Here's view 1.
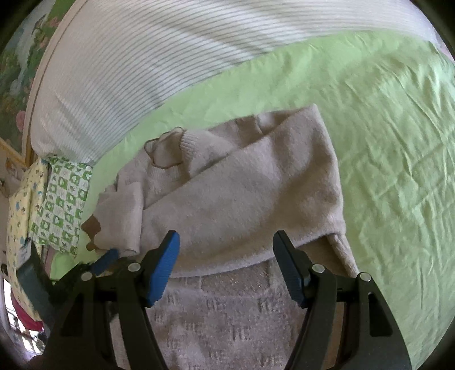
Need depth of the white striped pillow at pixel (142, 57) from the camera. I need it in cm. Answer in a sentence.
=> The white striped pillow at pixel (142, 57) sits 23.1 cm from the camera.
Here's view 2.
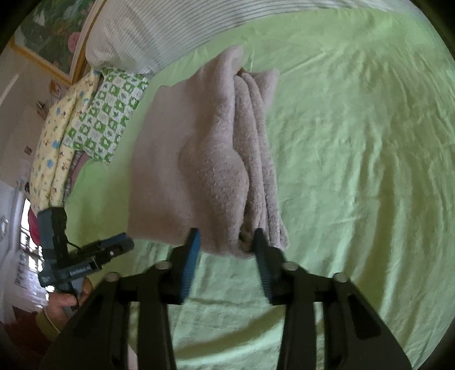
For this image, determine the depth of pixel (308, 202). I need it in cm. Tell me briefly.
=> The scene depth at pixel (308, 202) is 15.0 cm.
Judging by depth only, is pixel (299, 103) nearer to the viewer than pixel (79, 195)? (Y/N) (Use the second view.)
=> Y
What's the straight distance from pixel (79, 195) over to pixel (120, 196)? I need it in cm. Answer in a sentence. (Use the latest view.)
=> The direct distance between pixel (79, 195) and pixel (120, 196) works out to 33.4 cm.
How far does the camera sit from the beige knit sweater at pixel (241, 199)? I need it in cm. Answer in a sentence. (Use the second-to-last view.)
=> The beige knit sweater at pixel (241, 199) lies at roughly 19.8 cm from the camera.
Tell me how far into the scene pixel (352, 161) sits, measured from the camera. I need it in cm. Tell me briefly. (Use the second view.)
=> From the lens, pixel (352, 161) is about 13.4 cm away.
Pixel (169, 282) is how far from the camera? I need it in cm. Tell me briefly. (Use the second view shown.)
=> Pixel (169, 282) has a depth from the camera of 7.5 cm.
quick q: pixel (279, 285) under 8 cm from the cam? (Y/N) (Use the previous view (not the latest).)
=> N
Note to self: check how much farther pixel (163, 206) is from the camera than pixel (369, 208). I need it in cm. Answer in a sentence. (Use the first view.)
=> From the camera, pixel (163, 206) is more distant than pixel (369, 208) by 12.6 cm.
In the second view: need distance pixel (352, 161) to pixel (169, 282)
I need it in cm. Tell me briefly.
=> Between pixel (352, 161) and pixel (169, 282), the distance is 17.5 cm.
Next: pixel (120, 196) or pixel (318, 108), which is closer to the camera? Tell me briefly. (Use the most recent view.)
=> Depth-wise, of pixel (120, 196) and pixel (318, 108), the nearer is pixel (318, 108).
